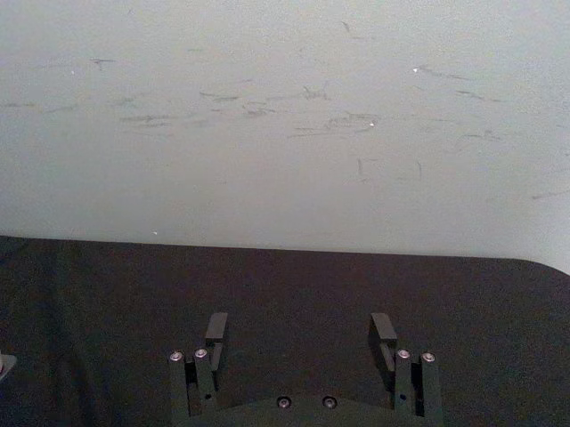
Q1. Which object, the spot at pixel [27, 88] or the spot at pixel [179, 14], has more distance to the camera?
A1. The spot at pixel [27, 88] lies farther out.

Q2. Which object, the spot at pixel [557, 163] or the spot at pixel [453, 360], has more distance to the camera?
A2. The spot at pixel [557, 163] lies farther out.

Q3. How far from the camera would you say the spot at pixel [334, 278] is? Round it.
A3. I'd estimate 0.38 metres.

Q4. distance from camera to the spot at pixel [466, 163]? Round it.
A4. Roughly 0.37 metres.

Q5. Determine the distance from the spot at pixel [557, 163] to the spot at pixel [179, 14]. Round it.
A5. Close to 0.40 metres.

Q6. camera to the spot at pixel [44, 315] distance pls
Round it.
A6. Around 0.34 metres.

